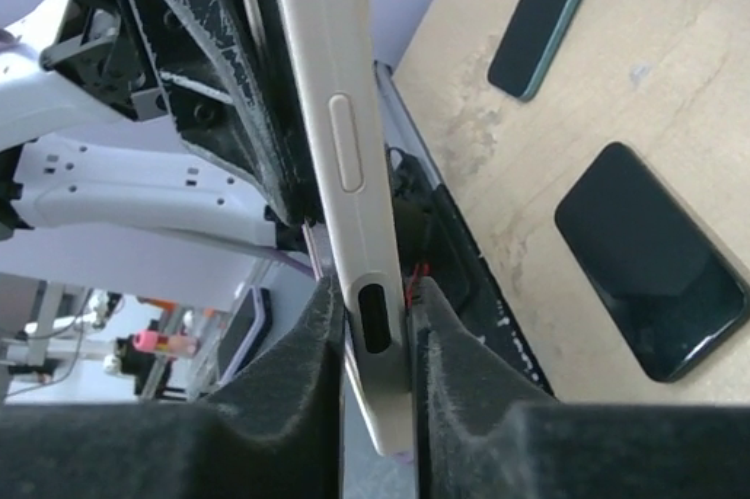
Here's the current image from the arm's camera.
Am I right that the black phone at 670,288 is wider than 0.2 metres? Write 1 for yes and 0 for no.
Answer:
0
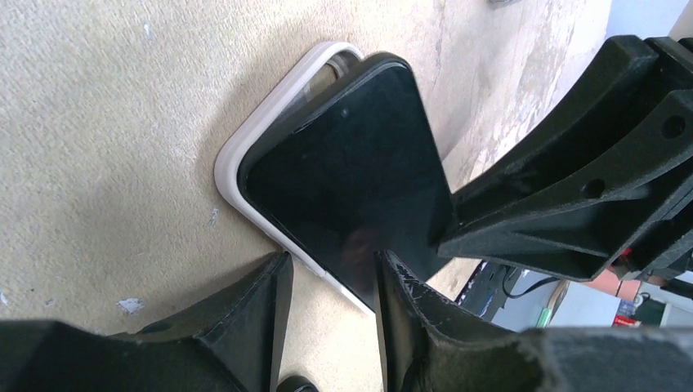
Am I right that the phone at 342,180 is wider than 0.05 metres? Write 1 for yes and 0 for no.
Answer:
1
